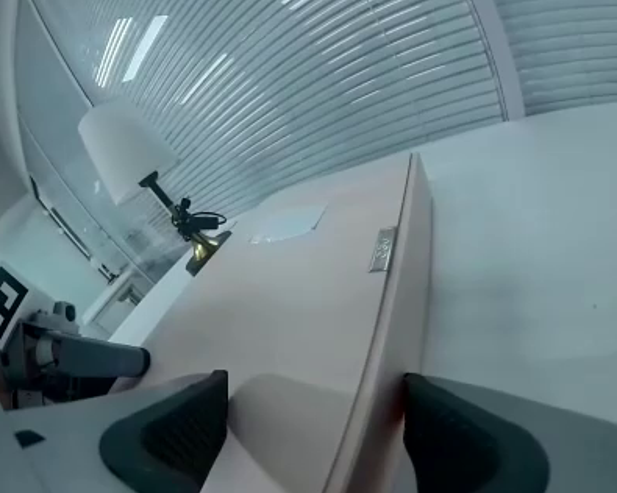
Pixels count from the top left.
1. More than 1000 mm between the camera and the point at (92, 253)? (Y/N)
Y
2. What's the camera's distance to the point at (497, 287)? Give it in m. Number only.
0.140
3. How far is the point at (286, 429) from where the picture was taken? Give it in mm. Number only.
74
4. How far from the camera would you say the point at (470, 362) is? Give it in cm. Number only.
11.5
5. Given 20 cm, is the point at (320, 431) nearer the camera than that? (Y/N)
Y
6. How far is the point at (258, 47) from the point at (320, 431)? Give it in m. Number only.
0.605
